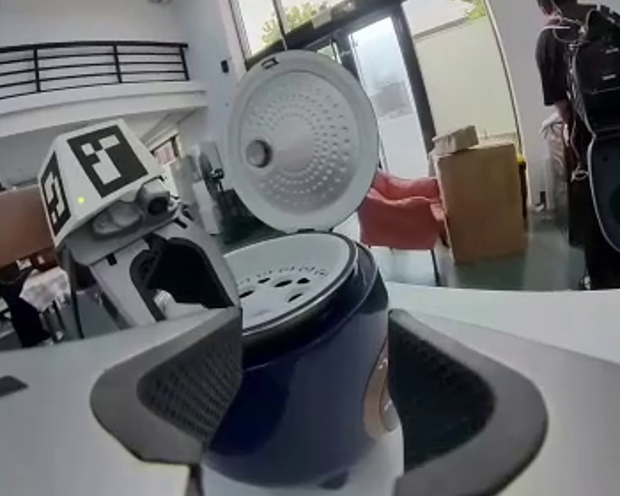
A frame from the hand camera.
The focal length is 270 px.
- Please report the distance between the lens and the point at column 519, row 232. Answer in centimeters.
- Looks like 158 cm.
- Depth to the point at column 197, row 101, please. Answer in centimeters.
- I'd estimate 407 cm.
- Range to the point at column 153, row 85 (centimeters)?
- I'd say 335 cm.
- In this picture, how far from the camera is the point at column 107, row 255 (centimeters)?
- Depth: 17 cm.
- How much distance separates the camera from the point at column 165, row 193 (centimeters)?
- The camera is 20 cm from the point at column 165, row 193.
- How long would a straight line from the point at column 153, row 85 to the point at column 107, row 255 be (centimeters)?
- About 466 cm, straight-line.
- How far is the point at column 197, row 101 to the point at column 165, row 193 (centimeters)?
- approx 498 cm
